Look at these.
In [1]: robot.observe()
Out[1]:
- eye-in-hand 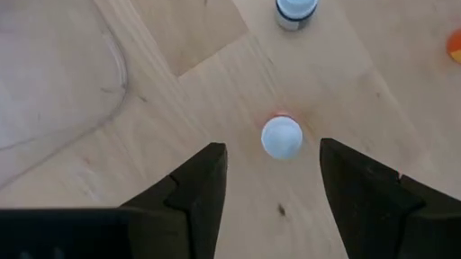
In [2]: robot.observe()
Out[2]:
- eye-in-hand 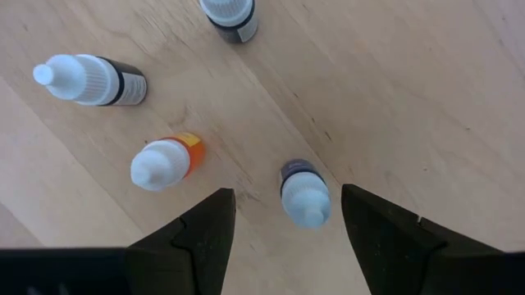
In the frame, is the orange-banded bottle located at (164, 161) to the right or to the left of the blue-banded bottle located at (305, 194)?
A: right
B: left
B: left
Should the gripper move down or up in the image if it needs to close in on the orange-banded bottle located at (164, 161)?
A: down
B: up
B: up
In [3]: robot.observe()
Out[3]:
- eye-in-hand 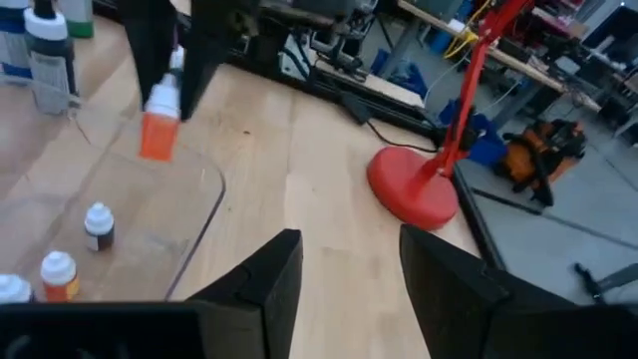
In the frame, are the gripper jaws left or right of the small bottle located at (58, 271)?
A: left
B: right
B: right
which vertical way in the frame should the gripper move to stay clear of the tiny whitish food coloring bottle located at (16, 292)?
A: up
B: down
A: up
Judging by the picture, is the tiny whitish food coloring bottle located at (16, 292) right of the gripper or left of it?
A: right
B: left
B: left
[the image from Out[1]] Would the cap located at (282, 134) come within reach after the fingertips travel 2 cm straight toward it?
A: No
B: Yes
B: Yes
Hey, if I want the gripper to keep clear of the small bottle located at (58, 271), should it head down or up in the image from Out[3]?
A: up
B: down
A: up
